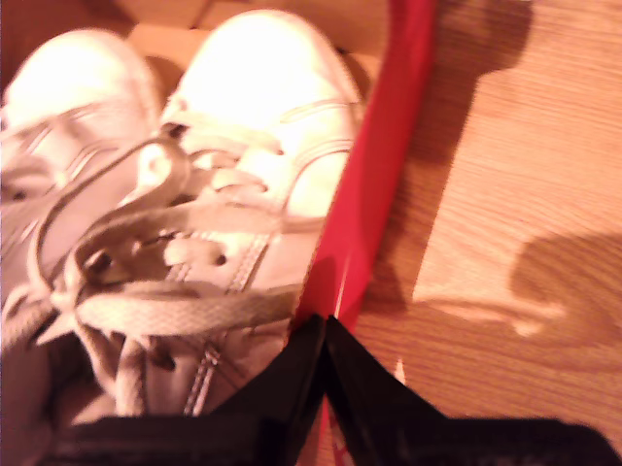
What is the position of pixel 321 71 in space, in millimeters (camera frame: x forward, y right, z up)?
(190, 2, 69)

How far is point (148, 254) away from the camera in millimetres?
179

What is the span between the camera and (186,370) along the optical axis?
14.9 cm

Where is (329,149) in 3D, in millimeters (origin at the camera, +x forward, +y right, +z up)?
(185, 5, 35)

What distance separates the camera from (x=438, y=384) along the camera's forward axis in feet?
0.60

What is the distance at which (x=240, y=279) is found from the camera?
6.69 inches

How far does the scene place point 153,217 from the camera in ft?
0.59

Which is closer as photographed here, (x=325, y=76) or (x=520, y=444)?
(x=520, y=444)

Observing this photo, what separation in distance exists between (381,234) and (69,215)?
135 mm

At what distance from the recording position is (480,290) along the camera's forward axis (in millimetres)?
189

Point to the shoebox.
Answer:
[383,146]

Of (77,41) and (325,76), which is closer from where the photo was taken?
(325,76)

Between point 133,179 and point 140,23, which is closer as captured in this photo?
point 133,179

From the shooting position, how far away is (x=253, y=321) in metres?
0.14

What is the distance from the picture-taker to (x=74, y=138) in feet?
0.69

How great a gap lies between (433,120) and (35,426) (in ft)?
0.69

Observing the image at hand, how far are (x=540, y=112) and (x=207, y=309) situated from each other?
174 millimetres

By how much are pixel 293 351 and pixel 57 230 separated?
0.13m
